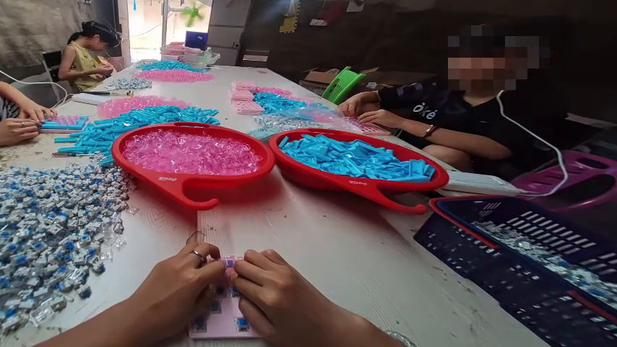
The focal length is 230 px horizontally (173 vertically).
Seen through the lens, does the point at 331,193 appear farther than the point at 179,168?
Yes

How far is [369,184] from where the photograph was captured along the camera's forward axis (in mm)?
504

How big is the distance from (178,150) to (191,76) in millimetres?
1166

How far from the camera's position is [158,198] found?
38.7cm

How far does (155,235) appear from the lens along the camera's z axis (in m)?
0.326

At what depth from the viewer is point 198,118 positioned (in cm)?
69.2

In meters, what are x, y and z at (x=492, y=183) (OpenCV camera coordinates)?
(0.388, 0.015, 0.845)

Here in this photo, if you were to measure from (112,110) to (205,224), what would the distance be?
2.150ft

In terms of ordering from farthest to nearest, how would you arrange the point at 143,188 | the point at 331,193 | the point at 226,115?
the point at 226,115 → the point at 331,193 → the point at 143,188

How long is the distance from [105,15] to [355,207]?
11.709ft

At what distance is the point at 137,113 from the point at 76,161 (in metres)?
0.278

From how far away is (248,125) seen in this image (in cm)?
82.8

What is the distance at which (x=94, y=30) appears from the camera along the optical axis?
34.72 inches

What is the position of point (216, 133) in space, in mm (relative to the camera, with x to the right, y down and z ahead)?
(-196, -121, 528)

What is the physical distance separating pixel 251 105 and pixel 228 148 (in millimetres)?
539

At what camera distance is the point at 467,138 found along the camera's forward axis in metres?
0.999

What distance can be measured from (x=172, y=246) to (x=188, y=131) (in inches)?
13.25

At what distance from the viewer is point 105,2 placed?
1.574 meters

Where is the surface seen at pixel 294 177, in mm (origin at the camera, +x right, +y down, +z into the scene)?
(-25, 13, 549)

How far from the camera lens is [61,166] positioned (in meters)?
0.326

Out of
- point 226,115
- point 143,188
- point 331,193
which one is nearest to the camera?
point 143,188
